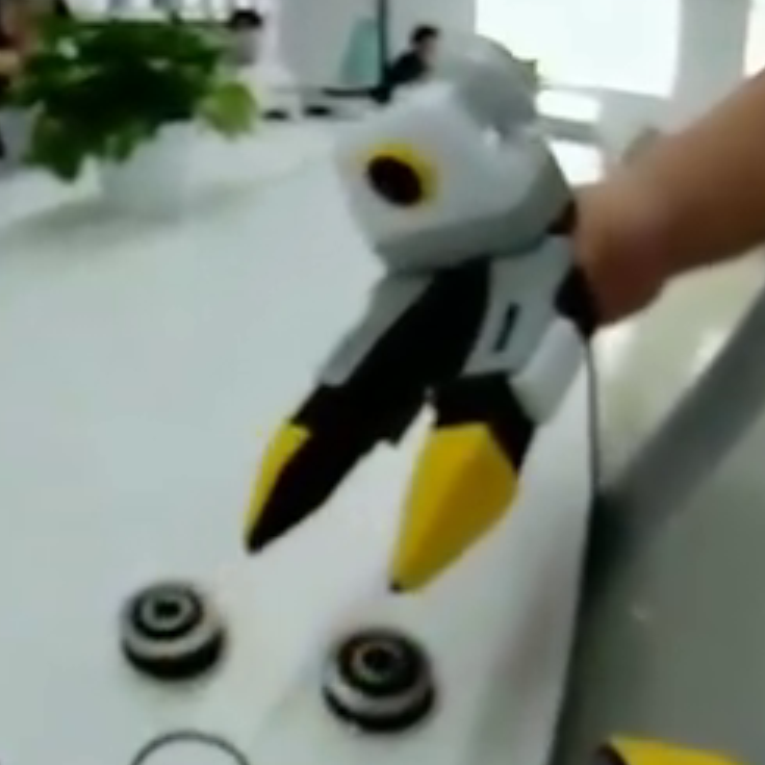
1. Which half, bottom or top, does the plant occupy after the frame is given a three-quarter turn clockwise?
bottom
2. If the plant is the target, which direction of camera turn would correct the aim, right or left?
left
